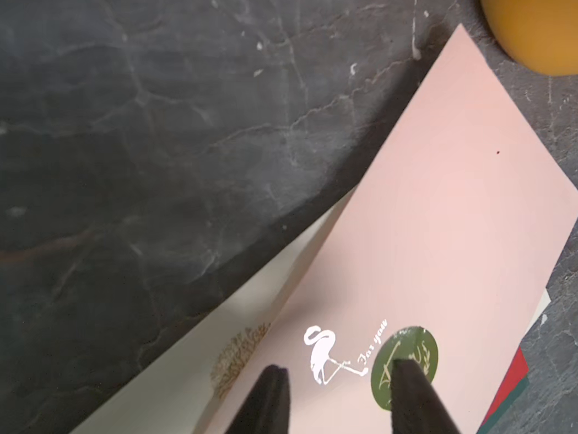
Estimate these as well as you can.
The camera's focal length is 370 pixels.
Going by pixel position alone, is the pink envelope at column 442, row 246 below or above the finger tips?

The pink envelope at column 442, row 246 appears above the finger tips in the camera image.

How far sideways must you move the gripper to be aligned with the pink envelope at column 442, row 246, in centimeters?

For the pink envelope at column 442, row 246: 4.0 centimetres right.

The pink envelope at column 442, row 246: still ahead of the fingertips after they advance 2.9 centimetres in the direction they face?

Yes.

